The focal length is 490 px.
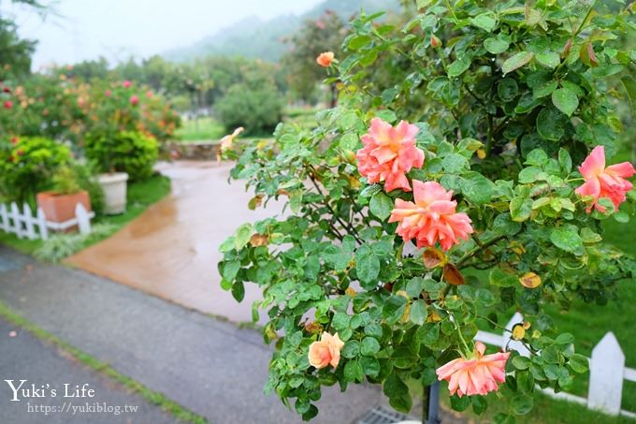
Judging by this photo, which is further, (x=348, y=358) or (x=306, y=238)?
(x=306, y=238)

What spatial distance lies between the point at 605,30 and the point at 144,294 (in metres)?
3.68

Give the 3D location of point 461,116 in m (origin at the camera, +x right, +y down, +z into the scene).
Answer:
(0.42, -0.28, 1.43)

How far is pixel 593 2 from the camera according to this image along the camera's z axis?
98 cm

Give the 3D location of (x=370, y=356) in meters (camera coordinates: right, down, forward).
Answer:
(0.12, 0.31, 1.06)

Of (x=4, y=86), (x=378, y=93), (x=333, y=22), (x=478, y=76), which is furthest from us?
(x=333, y=22)

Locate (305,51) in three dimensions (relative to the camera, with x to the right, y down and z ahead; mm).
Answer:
(-322, -4073, 12352)

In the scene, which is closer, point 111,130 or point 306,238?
point 306,238

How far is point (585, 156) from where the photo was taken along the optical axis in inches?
50.4

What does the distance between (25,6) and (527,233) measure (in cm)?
482

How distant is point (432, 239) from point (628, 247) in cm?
383

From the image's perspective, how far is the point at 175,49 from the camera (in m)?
46.6

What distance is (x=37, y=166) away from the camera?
584cm

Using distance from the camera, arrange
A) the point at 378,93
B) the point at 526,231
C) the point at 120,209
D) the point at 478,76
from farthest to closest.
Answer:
the point at 120,209
the point at 378,93
the point at 478,76
the point at 526,231

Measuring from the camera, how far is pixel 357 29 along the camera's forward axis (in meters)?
1.36

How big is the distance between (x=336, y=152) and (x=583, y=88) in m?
0.60

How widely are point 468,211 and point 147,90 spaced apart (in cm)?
915

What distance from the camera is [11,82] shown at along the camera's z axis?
5590 mm

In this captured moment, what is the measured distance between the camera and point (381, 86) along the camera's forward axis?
360cm

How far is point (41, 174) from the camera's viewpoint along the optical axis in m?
6.04

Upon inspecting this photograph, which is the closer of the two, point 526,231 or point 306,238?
point 526,231

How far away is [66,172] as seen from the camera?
5570 millimetres

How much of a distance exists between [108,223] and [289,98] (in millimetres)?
13907
